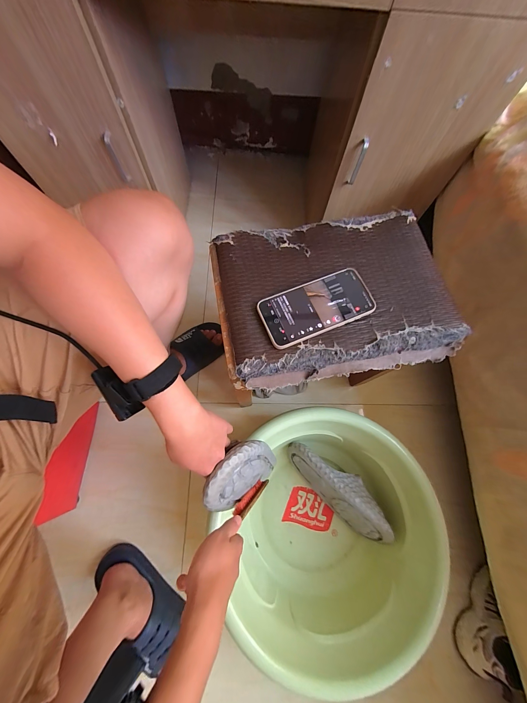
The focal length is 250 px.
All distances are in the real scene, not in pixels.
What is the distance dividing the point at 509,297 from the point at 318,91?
1.019 m

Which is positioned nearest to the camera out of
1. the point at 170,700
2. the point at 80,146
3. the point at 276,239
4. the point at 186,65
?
the point at 170,700

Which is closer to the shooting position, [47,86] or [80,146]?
[47,86]

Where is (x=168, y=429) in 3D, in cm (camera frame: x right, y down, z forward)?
(-11.5, 9.3, 29.9)

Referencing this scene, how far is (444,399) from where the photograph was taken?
2.535 feet

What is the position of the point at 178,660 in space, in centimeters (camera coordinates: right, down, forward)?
(-7.5, 27.4, 22.0)

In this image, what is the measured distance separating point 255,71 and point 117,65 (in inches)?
24.11

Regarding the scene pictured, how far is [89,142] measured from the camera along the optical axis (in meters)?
0.552

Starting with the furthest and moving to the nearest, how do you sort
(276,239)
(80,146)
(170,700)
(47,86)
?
(80,146) → (47,86) → (276,239) → (170,700)

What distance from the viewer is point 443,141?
564mm

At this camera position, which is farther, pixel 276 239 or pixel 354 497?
pixel 354 497

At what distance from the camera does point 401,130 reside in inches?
21.91

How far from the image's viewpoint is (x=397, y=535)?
22.63 inches

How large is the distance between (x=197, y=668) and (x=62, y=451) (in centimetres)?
52.5

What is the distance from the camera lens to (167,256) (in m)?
0.316

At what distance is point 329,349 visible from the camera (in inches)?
14.08

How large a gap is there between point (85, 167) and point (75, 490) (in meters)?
0.796

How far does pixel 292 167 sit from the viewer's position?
1082 millimetres

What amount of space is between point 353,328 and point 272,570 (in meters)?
0.609

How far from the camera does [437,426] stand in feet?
2.445

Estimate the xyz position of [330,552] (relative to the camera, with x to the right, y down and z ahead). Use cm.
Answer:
(16.9, 50.3, 62.2)

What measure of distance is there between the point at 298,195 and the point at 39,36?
78.3cm

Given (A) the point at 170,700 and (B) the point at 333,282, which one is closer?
(A) the point at 170,700
